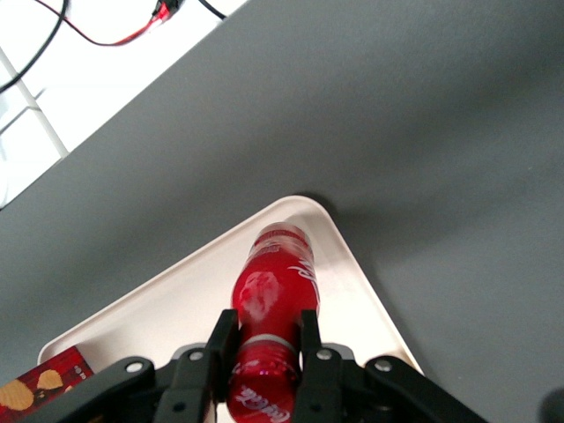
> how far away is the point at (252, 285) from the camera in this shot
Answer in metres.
I'd say 0.160 metres.
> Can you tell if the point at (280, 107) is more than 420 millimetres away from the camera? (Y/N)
N
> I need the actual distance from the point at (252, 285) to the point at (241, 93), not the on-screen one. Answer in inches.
About 8.0 inches apart.
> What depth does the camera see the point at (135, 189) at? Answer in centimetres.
It's 33.2 centimetres away.
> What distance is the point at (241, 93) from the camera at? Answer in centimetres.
30.4 centimetres, roughly.
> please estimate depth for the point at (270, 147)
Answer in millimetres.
It's 305 millimetres away.
